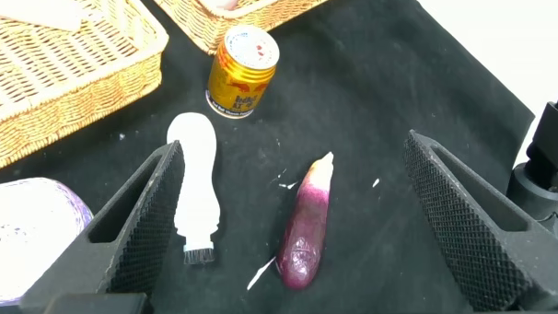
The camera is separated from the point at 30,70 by 29 centimeters.
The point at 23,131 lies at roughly 23 centimeters from the camera.
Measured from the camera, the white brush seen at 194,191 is 28 centimeters away.
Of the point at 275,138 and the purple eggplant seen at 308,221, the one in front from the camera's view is the purple eggplant seen at 308,221.
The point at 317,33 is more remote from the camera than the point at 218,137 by 15 centimeters.
